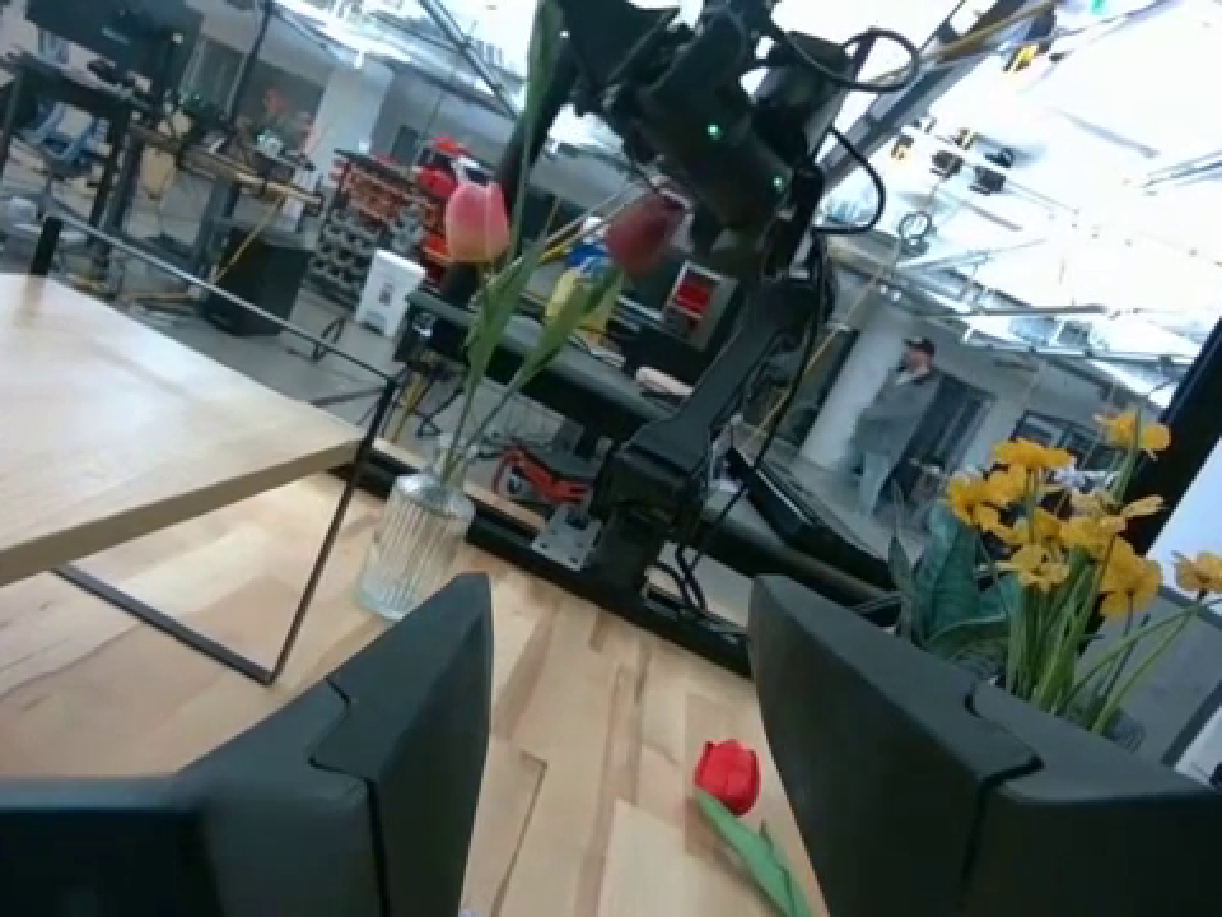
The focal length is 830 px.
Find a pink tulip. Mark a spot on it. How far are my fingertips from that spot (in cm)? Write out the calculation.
Where the fingertips would meet: pixel (625, 609), depth ~ 11.0 cm
Pink tulip: pixel (477, 212), depth ~ 55.8 cm
Ahead = object depth - fingertip depth = 55.8 - 11.0 = 44.8 cm
Right of the fingertips ~ -5.9 cm
Down from the fingertips ~ -19.0 cm
Straight-line distance = sqrt(ahead**2 + right**2 + down**2) = sqrt(44.8**2 + (-5.9)**2 + (-19.0)**2) = 49.0 cm
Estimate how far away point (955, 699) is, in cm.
7.0
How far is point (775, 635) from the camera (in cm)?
9.4
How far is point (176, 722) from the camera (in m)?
0.373
